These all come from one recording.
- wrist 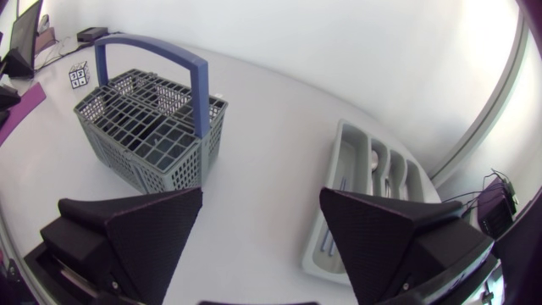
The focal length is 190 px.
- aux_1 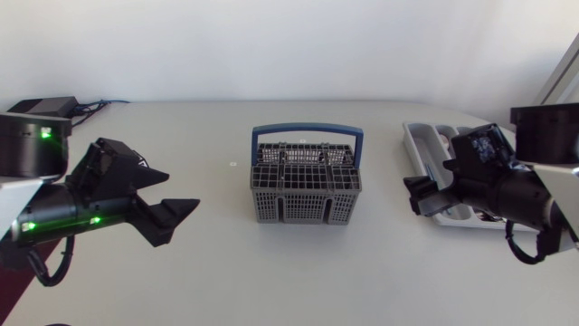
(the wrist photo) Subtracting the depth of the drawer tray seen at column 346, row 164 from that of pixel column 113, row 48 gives 157 mm.
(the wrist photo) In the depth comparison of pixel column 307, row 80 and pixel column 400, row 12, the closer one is pixel column 400, row 12.
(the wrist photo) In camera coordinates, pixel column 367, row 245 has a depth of 56 mm.
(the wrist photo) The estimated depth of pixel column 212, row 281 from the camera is 202 mm.
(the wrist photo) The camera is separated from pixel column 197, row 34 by 660 mm.
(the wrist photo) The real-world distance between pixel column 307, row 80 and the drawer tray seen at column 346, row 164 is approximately 381 mm.
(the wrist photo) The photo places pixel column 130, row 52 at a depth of 573 mm.
